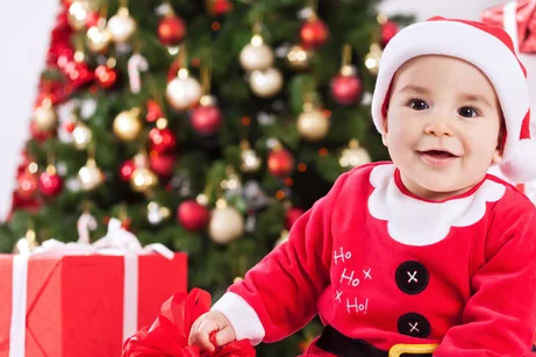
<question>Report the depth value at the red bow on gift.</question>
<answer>approx. 146cm</answer>
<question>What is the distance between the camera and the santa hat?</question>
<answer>approx. 144cm</answer>
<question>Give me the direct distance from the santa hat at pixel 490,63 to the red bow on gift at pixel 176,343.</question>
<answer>approx. 46cm</answer>
